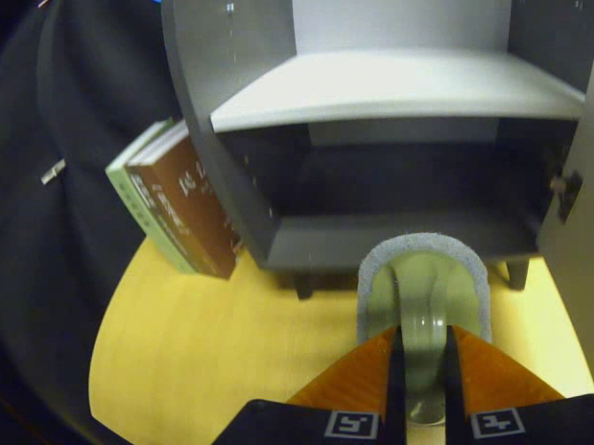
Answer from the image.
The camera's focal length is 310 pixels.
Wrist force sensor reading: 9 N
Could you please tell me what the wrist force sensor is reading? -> The wrist force sensor is reading 9 N.
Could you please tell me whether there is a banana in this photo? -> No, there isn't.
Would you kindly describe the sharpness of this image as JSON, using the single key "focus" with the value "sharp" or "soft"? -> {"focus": "soft"}
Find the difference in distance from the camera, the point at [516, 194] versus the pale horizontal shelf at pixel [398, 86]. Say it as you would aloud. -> Nine centimetres
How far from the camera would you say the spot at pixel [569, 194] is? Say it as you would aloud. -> Nineteen centimetres
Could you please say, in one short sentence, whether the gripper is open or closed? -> The gripper appears to be mostly closed, with its fingers close together around an object.
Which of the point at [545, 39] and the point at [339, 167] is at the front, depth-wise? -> The point at [545, 39]
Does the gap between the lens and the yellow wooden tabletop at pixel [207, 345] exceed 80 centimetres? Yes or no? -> No
